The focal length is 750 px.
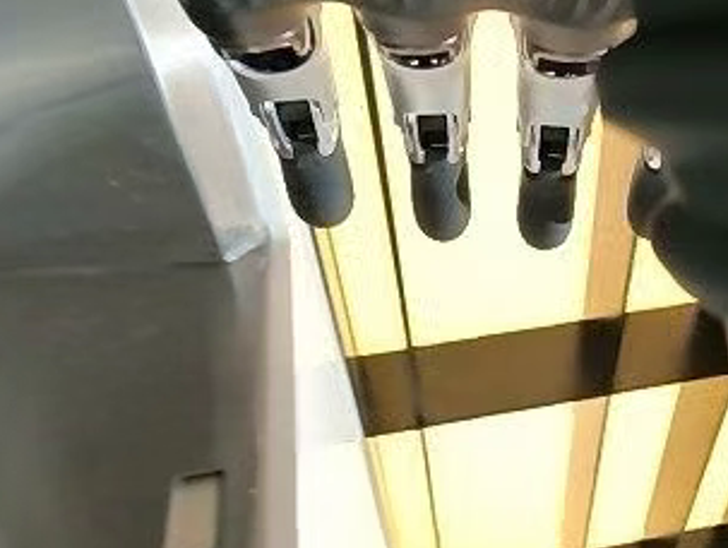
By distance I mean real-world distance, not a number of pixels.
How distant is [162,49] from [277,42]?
42.7 cm

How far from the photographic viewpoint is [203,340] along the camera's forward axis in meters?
0.509

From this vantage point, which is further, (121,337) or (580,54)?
(121,337)

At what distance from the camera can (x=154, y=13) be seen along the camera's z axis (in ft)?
1.678

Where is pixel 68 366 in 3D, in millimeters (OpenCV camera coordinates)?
(-179, 60, 503)

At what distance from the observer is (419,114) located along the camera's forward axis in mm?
166

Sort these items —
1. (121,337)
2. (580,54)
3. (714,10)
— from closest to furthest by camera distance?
(714,10) < (580,54) < (121,337)

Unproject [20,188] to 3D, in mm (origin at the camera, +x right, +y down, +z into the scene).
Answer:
(-216, -51, 549)

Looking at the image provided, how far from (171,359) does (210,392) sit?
4.1cm

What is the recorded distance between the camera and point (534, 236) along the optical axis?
18.3 centimetres

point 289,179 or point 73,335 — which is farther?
point 73,335

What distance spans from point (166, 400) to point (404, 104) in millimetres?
349

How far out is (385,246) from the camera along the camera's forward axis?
0.864 metres

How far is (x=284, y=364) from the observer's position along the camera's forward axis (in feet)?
1.589

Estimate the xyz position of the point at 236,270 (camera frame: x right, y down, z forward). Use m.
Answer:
(-0.086, 0.000, 0.556)

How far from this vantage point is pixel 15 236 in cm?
56.5

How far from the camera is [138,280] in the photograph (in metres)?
0.560

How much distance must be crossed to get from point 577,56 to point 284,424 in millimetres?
344

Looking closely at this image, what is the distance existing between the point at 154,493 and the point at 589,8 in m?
0.387

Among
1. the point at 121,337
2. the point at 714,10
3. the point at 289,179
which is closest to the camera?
the point at 714,10

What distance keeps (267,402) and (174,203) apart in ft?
0.579

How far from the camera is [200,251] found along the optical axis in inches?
22.65
